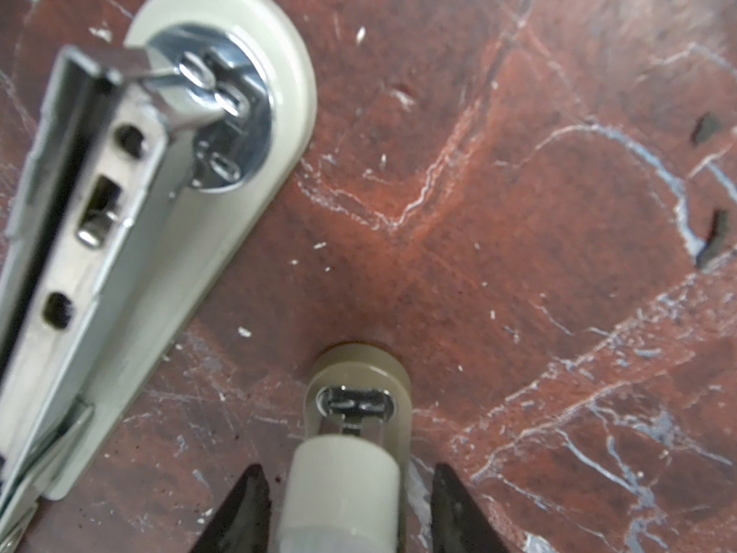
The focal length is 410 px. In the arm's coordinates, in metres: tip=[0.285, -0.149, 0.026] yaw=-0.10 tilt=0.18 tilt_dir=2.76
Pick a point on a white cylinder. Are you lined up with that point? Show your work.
White cylinder: at (341, 501)
Where the gripper would land: (346, 488)
Error right in the picture ≈ 0.001 m
Error up in the picture ≈ 0.015 m, after correcting for the viewing angle (in raw pixels, the point is below the landing spot)
Picture right, in the arm's axes = (cos(yaw), sin(yaw)) = (cos(-0.10), sin(-0.10)) = (0.995, -0.100)
Picture up, in the arm's axes = (-sin(yaw), cos(yaw)) = (0.100, 0.995)
Move = error right × picture right + error up × picture up = 0.001 × (0.995, -0.100) + 0.015 × (0.100, 0.995) = (0.002, 0.015) m
New position = tip + move = (0.285, -0.149) + (0.002, 0.015) = (0.287, -0.134) m
Length of the move = √(0.002² + 0.015²) = 0.015 m
Lined up (within 0.02 m)? 0.015 < 0.02, so yes
